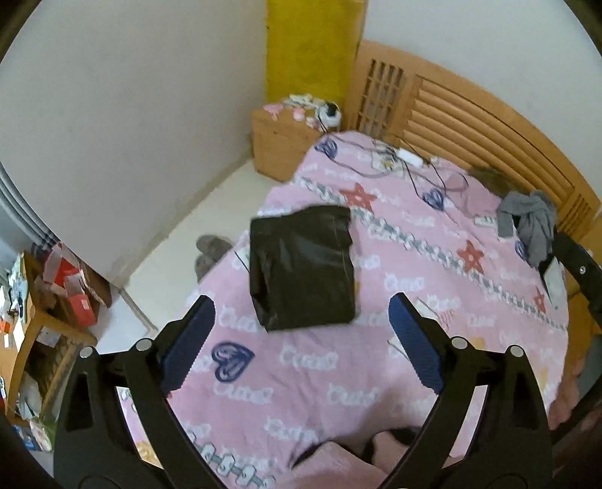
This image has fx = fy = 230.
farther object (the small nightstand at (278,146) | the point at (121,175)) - The small nightstand at (278,146).
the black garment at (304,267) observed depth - 66.1 cm.
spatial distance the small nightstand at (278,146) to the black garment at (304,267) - 85.6 cm.
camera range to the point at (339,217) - 75.9 cm.
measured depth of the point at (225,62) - 91.6 cm.
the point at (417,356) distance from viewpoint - 8.1 cm.
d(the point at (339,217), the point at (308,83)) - 94.8 cm.
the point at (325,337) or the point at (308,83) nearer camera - The point at (325,337).
